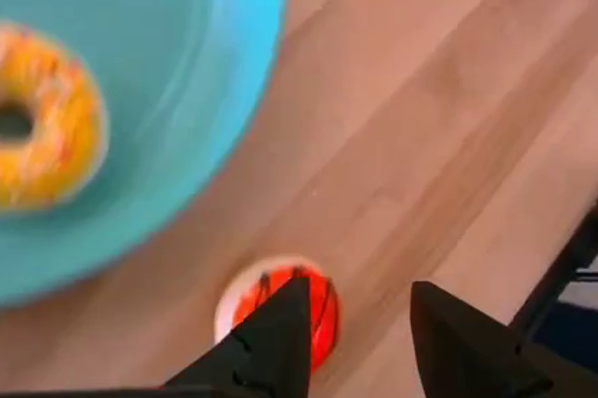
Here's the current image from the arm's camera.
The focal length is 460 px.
Should the gripper move down or up in the image to stay away from the red donut at (322,317)? up
On which side of the gripper's jaws does the red donut at (322,317) appear in the photo, left or right? left
Would the fingertips undershoot the level of the red donut at (322,317) were the gripper moved 100 millimeters forward along its axis? Reply YES or NO. NO
